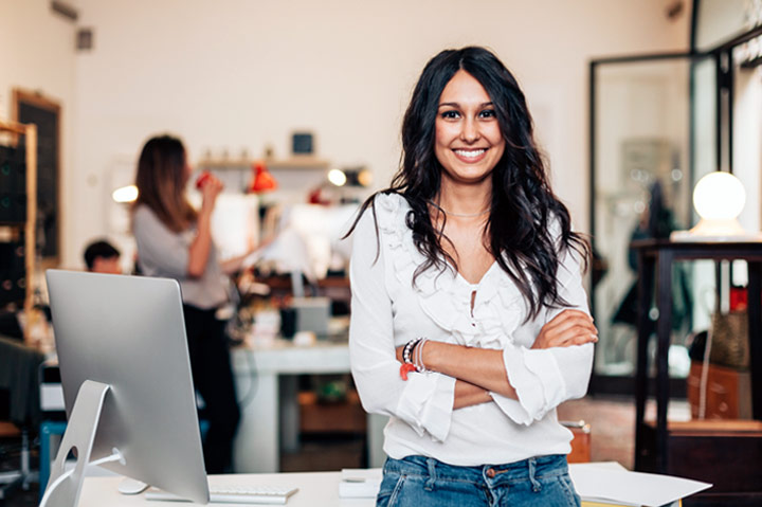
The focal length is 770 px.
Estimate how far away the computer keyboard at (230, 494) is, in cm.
153.6
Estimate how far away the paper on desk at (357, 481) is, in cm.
156.7
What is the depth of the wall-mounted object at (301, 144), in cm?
692.6
